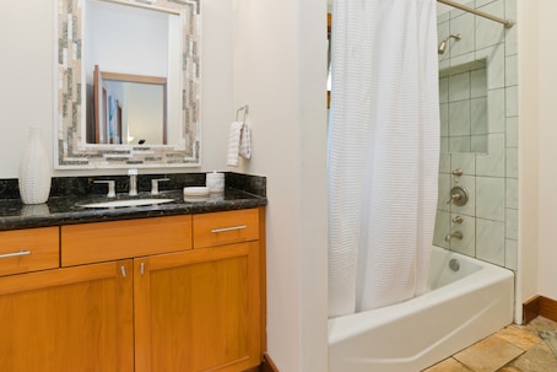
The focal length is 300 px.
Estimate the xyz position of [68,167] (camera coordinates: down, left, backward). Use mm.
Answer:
(-109, 1064, -1624)

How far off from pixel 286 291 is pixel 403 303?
2.10 feet

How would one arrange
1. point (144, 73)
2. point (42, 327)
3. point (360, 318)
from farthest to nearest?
1. point (144, 73)
2. point (360, 318)
3. point (42, 327)

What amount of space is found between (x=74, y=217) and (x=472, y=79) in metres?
2.50

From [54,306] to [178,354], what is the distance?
496mm

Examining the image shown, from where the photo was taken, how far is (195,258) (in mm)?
1327

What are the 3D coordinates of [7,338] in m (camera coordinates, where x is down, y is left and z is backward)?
(0.49, 0.88, -1.12)

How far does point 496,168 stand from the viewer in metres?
1.81

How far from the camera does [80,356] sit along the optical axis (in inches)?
47.7

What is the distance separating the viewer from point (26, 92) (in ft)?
5.02

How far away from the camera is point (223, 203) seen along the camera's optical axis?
1343 millimetres

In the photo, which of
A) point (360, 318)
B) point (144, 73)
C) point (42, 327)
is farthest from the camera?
point (144, 73)

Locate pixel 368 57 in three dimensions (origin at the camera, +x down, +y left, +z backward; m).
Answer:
(-0.62, -0.44, -1.32)

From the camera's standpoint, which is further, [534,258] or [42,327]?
[534,258]

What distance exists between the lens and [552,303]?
1773 millimetres

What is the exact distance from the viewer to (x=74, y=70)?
1.57 metres

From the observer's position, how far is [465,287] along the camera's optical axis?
1588mm

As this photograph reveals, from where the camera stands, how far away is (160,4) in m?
1.66

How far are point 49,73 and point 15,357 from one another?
124cm

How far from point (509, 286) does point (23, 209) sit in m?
2.49

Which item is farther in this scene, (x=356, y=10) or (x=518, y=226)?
(x=518, y=226)

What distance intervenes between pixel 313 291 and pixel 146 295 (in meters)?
0.66

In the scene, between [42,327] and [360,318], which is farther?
[360,318]
